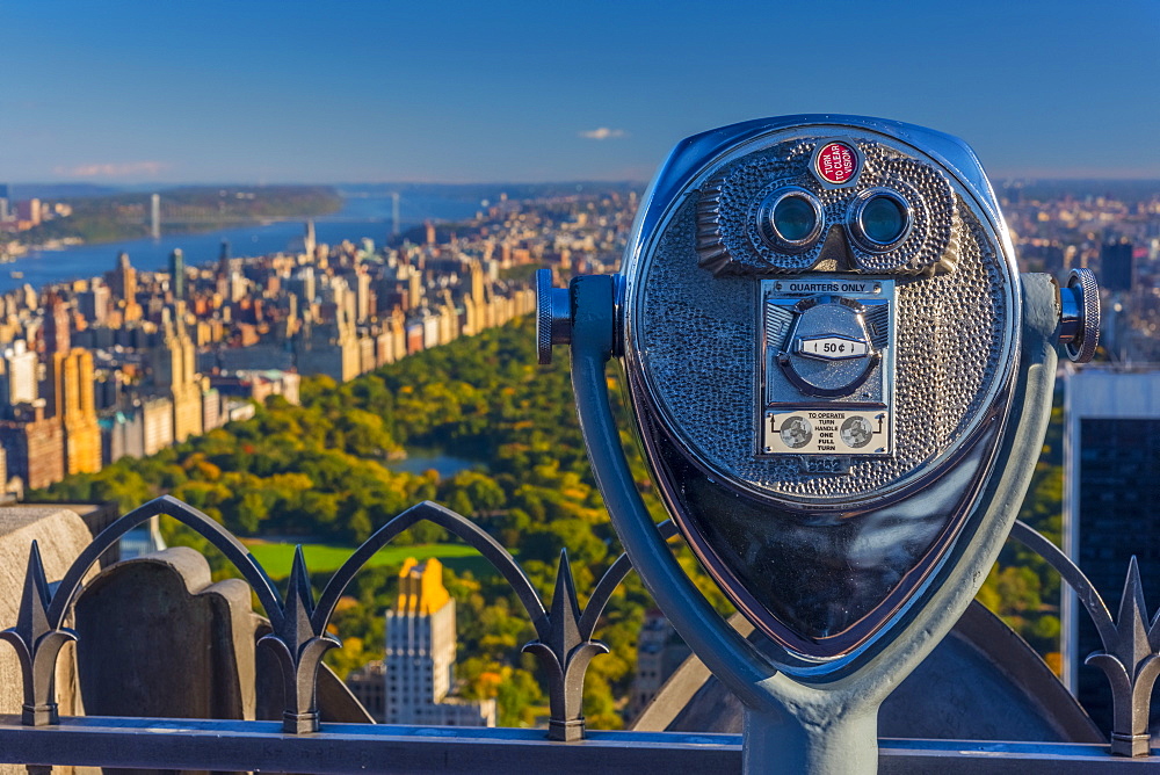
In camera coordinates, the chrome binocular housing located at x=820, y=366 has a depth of 1.93 m.
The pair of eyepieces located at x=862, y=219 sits 1.94 m from the camera.
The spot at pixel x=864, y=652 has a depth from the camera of 1.98 m.
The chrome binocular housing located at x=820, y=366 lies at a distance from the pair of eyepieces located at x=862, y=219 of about 0.12 m.
